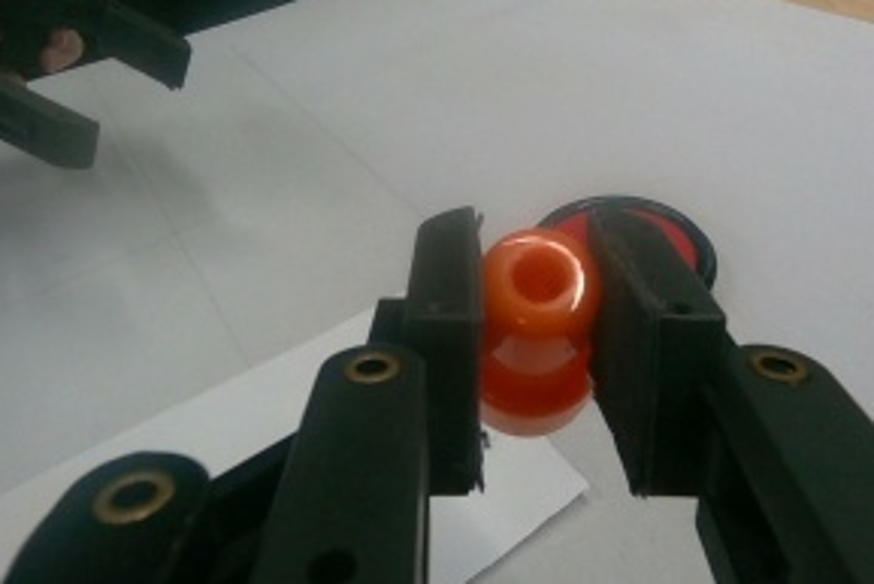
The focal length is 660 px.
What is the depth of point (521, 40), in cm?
42.0
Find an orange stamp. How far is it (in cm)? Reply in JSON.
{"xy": [536, 319], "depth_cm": 9.1}
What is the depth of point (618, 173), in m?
0.296
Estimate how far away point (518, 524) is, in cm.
17.4
